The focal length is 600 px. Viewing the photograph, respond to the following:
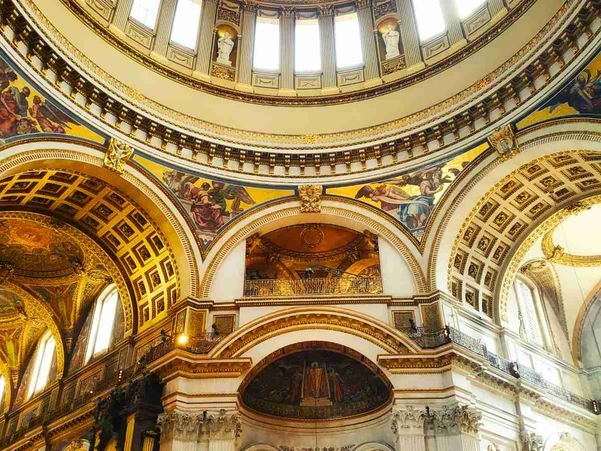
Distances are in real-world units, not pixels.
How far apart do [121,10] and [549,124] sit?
52.3 ft

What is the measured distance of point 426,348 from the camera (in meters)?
18.5

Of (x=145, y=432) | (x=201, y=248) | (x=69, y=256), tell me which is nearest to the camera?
(x=145, y=432)

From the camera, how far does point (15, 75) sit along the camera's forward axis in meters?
17.2

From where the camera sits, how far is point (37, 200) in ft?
69.7

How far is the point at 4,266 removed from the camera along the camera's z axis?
24766 millimetres

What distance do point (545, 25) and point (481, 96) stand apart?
2848 mm

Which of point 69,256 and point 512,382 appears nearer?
point 512,382

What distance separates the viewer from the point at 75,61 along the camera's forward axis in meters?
19.0

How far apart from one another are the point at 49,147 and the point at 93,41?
5.27 meters

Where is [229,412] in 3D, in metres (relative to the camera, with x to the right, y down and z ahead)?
(-2.11, 5.51, 17.86)

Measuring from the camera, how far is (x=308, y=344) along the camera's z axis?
19.1 m

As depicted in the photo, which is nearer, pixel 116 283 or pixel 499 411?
pixel 499 411

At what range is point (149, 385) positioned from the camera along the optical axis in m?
18.1

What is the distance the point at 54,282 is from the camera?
25688mm

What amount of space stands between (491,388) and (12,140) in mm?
16199

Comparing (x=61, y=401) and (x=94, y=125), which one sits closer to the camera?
(x=94, y=125)

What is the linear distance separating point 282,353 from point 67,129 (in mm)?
9678

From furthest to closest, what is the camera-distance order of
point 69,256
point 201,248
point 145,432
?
point 69,256, point 201,248, point 145,432

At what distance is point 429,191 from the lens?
21.1m

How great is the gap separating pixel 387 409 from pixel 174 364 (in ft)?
23.0

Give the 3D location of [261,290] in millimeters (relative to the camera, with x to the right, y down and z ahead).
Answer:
(-1347, 2251, 20984)

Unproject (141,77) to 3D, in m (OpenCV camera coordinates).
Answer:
(-5.88, -5.47, 22.44)
